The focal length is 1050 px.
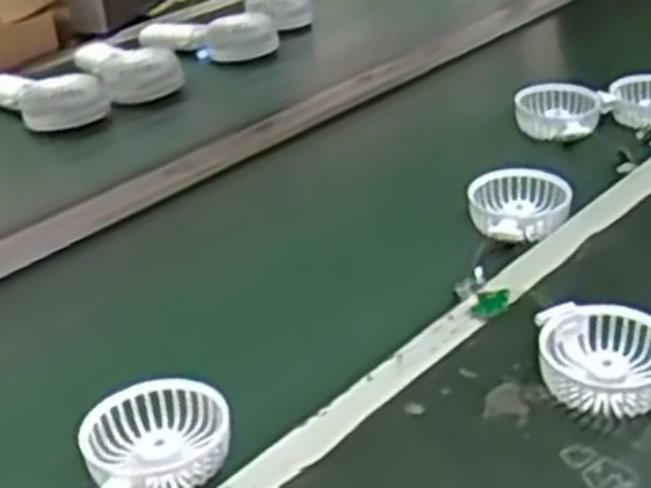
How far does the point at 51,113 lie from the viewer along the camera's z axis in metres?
1.183

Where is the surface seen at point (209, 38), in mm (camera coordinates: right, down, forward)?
(-141, -254, 1327)

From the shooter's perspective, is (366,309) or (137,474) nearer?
(137,474)

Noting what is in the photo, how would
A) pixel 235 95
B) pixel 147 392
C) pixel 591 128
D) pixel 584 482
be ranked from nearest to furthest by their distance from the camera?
pixel 584 482
pixel 147 392
pixel 591 128
pixel 235 95

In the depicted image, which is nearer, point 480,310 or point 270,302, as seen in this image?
point 480,310

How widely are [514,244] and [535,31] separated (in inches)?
31.49

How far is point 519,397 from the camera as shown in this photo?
674 millimetres

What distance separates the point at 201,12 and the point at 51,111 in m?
0.316

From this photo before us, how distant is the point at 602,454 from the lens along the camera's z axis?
62.5cm

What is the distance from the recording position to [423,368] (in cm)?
71.3

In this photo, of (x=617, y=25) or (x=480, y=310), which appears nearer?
(x=480, y=310)

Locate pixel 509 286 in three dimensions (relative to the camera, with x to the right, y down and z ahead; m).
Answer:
(0.137, 0.032, 0.780)

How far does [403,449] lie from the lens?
0.647m

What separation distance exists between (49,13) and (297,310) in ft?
1.737

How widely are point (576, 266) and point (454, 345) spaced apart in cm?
12.2

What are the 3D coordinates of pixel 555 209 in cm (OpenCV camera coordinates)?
(20.0, -3.0, 90.3)

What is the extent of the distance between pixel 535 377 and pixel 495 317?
0.244ft

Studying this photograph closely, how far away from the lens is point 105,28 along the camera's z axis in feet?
4.535

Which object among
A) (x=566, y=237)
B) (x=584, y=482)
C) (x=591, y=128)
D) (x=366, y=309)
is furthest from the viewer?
(x=366, y=309)

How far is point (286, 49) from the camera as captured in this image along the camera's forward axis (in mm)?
1339

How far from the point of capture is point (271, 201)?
1.155m

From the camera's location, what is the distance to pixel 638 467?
61.5 centimetres

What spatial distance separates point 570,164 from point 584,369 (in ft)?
1.377
